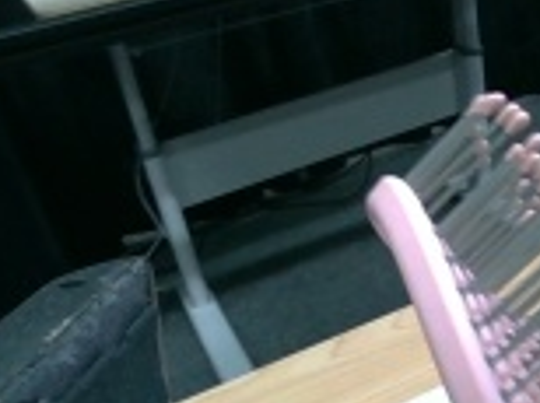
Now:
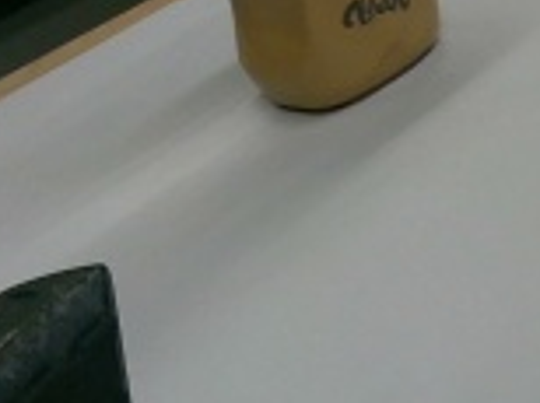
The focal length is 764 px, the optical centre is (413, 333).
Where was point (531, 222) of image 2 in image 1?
out of view
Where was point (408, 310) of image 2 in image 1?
out of view
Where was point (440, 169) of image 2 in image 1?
out of view
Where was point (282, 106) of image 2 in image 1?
out of view
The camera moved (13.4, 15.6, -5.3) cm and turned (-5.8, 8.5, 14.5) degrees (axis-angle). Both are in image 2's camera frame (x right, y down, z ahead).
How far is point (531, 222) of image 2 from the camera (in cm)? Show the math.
Same point in image 1: out of view, so can't triangulate
Estimated depth ≈ 22.2 cm
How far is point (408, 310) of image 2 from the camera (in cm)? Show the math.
Same point in image 1: out of view, so can't triangulate
Estimated depth ≈ 20.7 cm
